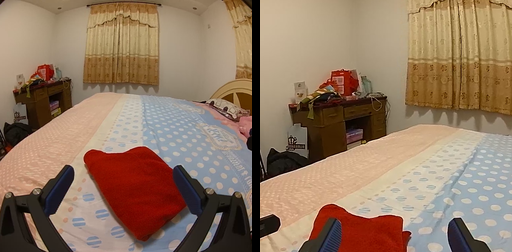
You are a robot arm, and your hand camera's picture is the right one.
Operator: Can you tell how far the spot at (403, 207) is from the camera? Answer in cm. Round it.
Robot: 51
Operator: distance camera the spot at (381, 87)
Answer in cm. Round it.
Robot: 292
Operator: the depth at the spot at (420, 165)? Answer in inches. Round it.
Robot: 32
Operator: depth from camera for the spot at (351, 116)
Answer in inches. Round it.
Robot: 91
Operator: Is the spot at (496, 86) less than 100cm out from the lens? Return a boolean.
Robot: False
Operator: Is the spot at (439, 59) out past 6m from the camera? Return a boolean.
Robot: False
